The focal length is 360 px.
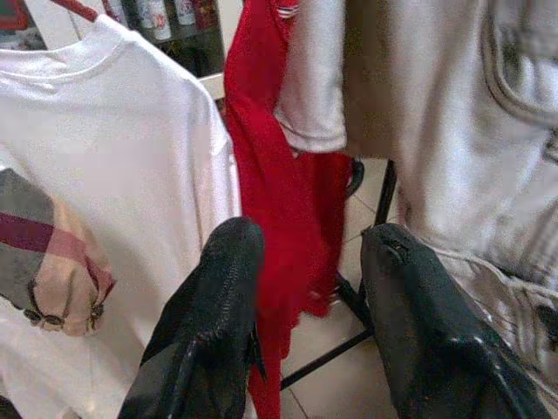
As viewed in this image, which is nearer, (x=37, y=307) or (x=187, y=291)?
(x=187, y=291)

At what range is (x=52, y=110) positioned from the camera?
287 millimetres

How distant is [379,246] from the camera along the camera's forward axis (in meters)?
0.09

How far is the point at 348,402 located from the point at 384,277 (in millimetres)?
866

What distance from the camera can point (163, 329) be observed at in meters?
0.06

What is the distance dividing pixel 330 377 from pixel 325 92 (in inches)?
29.90

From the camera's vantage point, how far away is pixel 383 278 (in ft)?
0.27

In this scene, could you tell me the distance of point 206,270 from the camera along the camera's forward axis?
2.90 inches

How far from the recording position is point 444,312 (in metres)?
0.06

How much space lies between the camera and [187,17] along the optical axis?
2.918ft

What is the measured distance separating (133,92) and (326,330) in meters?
0.80

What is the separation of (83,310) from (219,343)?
258mm

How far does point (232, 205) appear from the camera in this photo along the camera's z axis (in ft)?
1.01

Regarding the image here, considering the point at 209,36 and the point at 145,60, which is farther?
the point at 209,36

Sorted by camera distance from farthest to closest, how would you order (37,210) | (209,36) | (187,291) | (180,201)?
(209,36)
(180,201)
(37,210)
(187,291)

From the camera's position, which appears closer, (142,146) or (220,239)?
(220,239)

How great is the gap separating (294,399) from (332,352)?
0.14 metres

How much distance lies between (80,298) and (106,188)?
0.363ft

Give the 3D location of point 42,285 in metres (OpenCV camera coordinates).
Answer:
(-0.162, 0.050, 0.239)

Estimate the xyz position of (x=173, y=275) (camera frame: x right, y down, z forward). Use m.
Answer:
(-0.123, 0.072, 0.399)

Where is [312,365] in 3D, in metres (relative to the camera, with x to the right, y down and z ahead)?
(0.074, 0.375, 0.867)

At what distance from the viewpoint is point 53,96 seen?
0.28 meters

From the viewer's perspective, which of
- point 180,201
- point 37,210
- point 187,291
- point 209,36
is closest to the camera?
point 187,291
